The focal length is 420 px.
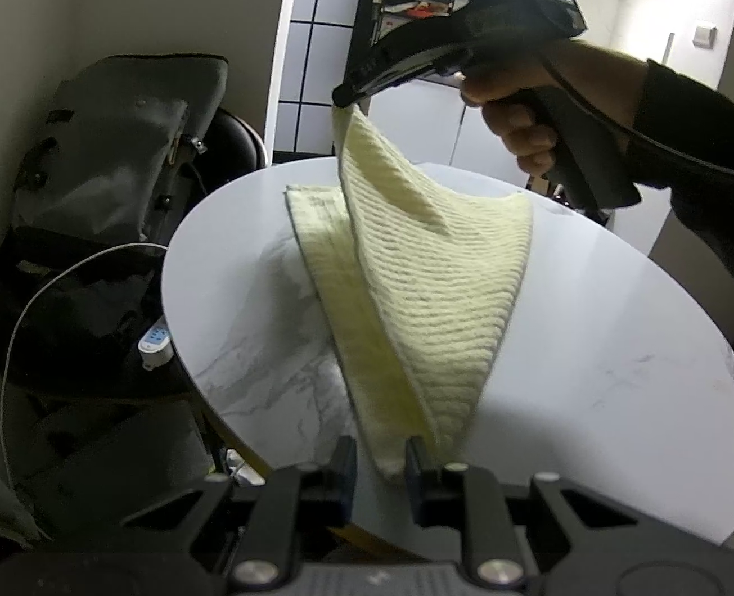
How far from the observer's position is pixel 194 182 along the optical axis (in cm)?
64.5

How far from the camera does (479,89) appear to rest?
0.667 ft

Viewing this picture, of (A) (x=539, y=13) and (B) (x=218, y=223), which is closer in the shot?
(A) (x=539, y=13)

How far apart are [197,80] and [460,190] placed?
0.52 metres

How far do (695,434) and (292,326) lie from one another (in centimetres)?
28.0

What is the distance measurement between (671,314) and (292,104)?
8.180 feet

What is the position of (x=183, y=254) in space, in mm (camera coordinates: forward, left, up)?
(278, 132, 34)

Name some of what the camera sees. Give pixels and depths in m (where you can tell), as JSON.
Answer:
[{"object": "white cable", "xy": [42, 290]}, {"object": "dark grey bag", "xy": [118, 146], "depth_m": 0.565}, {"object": "pale yellow ribbed towel", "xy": [439, 292], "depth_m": 0.271}, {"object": "round white marble table", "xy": [608, 348], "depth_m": 0.272}]

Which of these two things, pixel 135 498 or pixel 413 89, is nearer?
pixel 135 498

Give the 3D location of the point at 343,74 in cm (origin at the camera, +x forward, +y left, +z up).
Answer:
(228.5, 15.0, 138.2)

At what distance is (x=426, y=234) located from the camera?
322 millimetres

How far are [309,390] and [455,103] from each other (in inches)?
82.36

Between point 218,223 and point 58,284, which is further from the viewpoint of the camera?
point 58,284

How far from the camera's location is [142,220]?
1.897ft

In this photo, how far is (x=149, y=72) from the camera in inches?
23.96

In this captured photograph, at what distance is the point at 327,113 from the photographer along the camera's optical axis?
244.2 centimetres

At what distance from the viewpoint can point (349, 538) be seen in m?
0.14

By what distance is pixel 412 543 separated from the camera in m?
0.14
